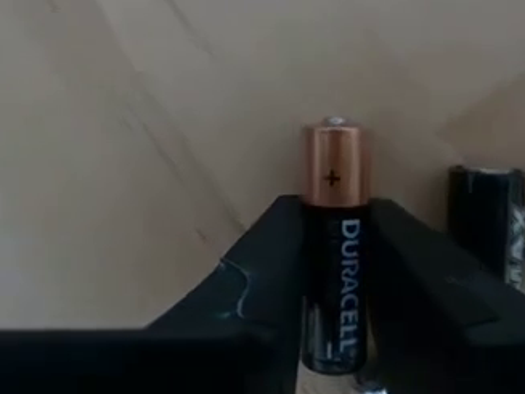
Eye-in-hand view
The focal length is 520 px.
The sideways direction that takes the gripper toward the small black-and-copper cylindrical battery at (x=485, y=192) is right.
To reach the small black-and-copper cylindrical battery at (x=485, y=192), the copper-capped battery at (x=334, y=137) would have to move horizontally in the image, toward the right.
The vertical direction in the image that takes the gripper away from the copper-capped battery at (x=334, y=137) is down.
